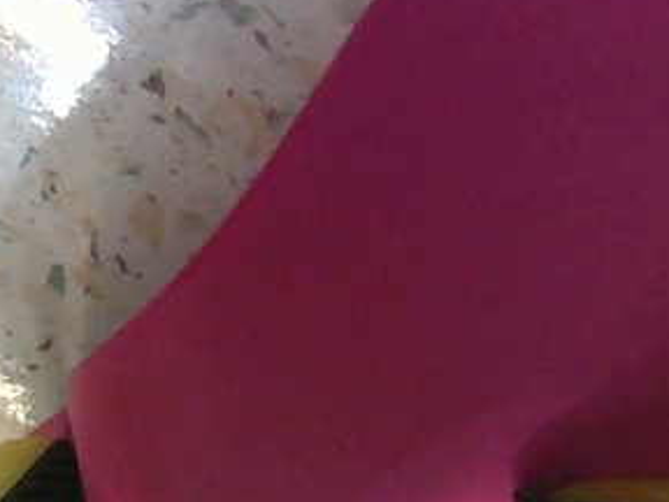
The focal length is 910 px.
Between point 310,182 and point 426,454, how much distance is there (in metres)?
0.03

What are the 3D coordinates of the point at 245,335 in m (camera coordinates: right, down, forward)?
(-0.008, 0.007, 0.083)

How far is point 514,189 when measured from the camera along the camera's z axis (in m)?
0.07

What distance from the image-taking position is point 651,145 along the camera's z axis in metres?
0.07

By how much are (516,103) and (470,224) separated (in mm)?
11

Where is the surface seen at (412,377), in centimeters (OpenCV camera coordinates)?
(0.7, 1.1, 8.3)

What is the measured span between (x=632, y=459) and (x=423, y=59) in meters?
0.04

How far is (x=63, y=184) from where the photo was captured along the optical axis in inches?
3.17

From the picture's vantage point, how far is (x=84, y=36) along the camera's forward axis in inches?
2.87

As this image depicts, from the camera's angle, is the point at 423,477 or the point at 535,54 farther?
the point at 423,477

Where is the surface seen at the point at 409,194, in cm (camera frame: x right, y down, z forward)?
(0.6, -0.5, 7.4)

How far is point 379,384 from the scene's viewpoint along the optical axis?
0.08 m

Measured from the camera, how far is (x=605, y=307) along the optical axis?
0.08m

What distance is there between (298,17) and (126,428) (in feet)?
0.15

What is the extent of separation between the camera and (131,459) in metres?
0.09

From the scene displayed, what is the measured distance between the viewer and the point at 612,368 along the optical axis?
8.0cm

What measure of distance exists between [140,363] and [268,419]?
0.043 feet

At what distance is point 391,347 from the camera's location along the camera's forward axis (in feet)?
0.27

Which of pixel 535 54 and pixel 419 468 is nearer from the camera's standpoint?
pixel 535 54

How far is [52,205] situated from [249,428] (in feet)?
0.09
